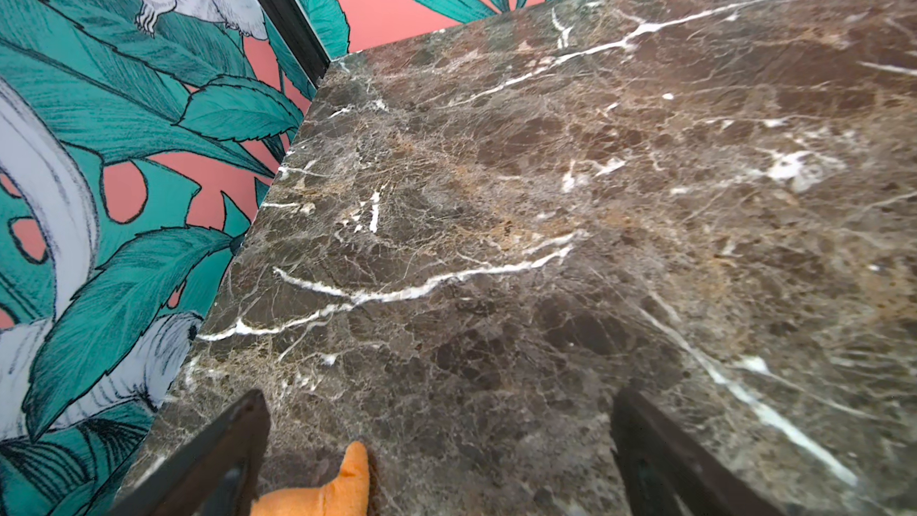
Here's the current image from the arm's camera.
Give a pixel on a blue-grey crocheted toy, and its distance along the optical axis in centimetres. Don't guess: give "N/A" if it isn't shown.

N/A

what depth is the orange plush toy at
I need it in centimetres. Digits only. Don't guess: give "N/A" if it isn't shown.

15.7

